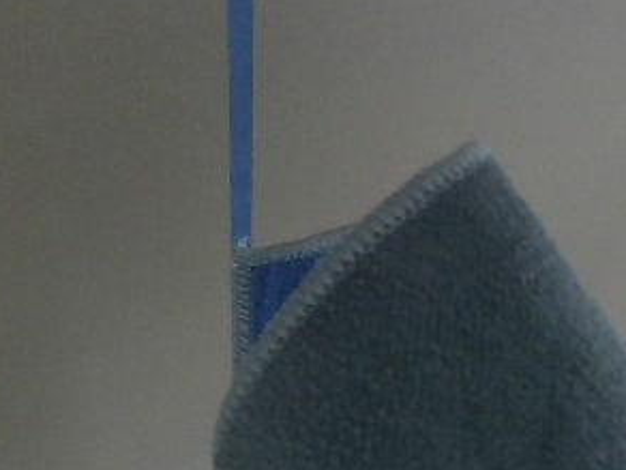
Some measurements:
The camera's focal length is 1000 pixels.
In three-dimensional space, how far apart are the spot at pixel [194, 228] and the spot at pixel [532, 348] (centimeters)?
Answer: Around 29.0 cm, point to point.
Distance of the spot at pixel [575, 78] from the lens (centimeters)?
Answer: Roughly 48.6 cm from the viewpoint.
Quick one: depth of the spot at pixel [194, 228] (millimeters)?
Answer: Estimated at 438 mm.
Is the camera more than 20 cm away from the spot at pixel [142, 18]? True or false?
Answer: True
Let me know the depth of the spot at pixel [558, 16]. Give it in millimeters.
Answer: Around 450 mm.
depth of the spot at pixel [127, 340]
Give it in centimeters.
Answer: That's 46.8 cm.
